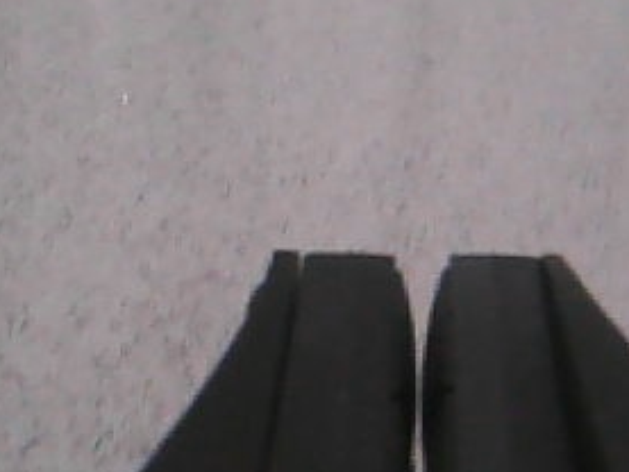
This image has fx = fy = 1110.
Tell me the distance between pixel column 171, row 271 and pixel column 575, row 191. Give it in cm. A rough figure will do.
13 centimeters
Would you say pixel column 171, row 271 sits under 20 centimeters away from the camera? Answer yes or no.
no
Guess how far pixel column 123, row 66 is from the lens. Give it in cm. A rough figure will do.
44 centimeters
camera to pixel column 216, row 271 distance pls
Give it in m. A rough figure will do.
0.31 meters
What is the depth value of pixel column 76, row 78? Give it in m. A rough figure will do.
0.43 meters
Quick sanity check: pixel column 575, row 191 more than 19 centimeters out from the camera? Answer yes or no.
yes
